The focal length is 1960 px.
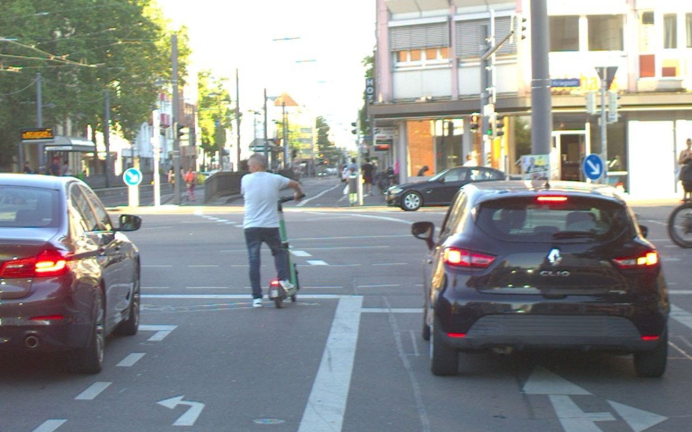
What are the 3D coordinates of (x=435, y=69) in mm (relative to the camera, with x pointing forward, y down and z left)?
(72664, -5408, -3325)

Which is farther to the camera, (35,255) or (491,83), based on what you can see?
(491,83)

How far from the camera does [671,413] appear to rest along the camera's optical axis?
41.8 feet

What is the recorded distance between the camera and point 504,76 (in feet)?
218

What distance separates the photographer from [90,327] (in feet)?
44.5

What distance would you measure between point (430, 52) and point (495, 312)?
59658 mm

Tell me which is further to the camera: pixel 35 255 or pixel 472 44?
pixel 472 44

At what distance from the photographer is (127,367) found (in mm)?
15258

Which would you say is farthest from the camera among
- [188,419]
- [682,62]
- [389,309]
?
[682,62]

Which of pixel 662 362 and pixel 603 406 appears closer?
pixel 603 406

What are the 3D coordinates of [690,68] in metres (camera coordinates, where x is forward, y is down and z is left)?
(69.11, -5.16, -12.11)

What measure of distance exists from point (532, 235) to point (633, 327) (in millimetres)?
1039

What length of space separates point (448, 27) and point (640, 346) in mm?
58619

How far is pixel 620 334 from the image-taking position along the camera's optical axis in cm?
1378

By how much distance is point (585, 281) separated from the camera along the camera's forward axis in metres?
13.9

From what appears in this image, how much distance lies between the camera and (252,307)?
69.0 feet

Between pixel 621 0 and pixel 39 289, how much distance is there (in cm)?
5774

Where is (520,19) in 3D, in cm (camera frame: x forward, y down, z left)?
(6933, -690, -619)

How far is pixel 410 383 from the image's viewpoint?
14.3 m

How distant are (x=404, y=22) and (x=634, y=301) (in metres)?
60.0

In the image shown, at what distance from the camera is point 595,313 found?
45.5 ft

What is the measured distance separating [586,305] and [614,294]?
0.21 meters

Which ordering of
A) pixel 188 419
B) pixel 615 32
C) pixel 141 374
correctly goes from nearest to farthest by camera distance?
pixel 188 419 → pixel 141 374 → pixel 615 32
